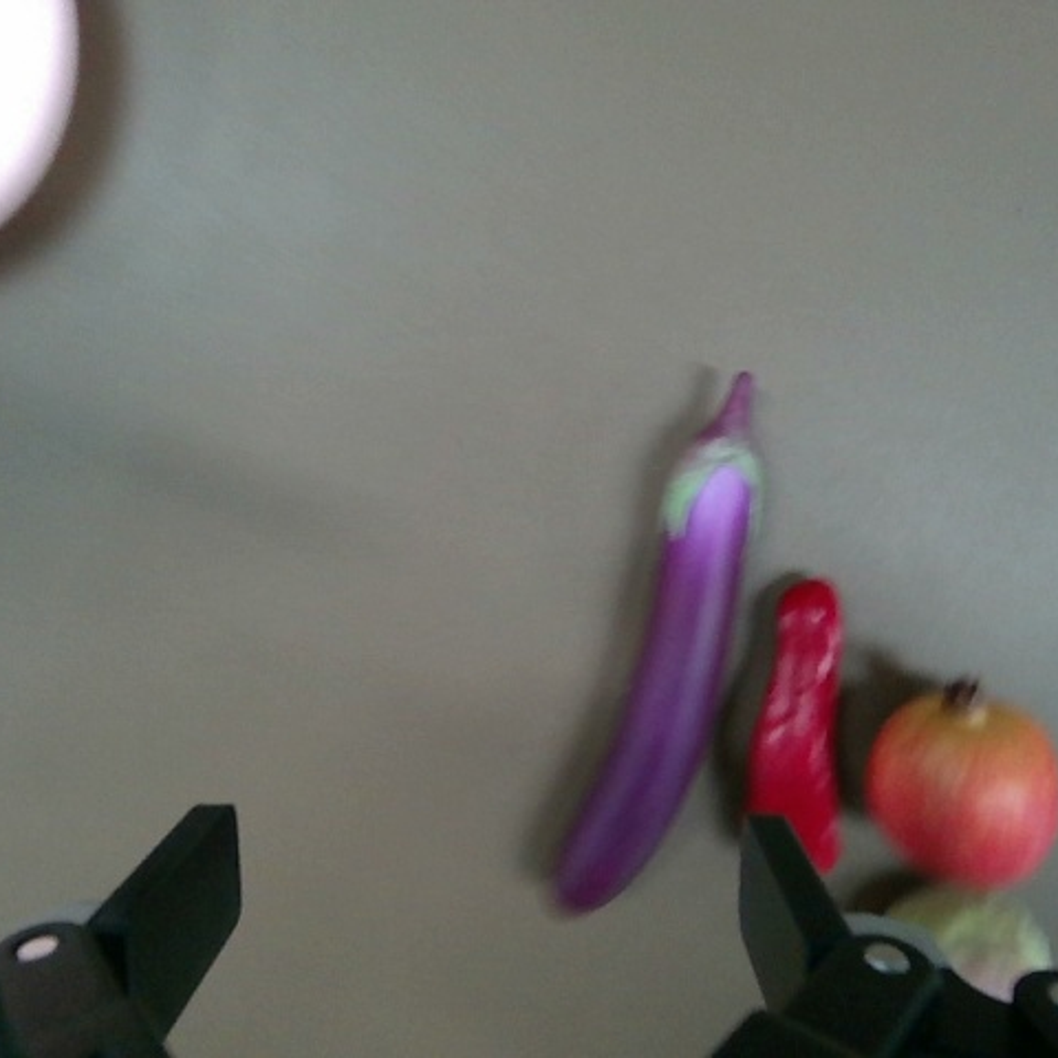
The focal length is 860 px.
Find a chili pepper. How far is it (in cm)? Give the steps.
Position in the image: (790, 750)
Edge pixels: (757, 724), (835, 725)
Size in pixels = sqrt((835 - 757)^2 + (725 - 724)^2) = 78 px
Real size ≈ 3.3 cm
Depth = focal length * real size / size in pixels = 860 * 3.3 / 78 = 36.4 cm
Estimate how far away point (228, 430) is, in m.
0.369
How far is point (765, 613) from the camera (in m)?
0.389
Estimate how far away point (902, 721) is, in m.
0.360
